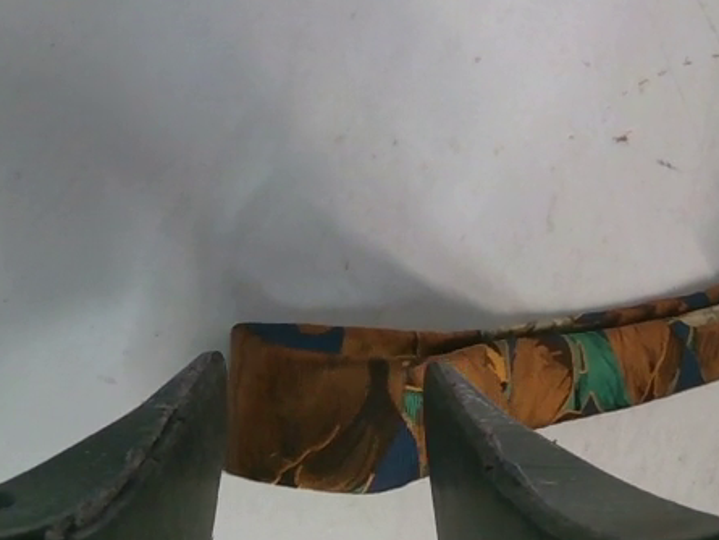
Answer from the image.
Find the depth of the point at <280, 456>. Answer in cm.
16.8 cm
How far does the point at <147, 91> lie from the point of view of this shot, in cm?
15.3 cm
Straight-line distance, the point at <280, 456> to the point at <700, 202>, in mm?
208 mm
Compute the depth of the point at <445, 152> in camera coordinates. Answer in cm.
20.5 cm
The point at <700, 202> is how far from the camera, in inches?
11.2 in
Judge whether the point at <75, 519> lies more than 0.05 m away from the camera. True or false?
True
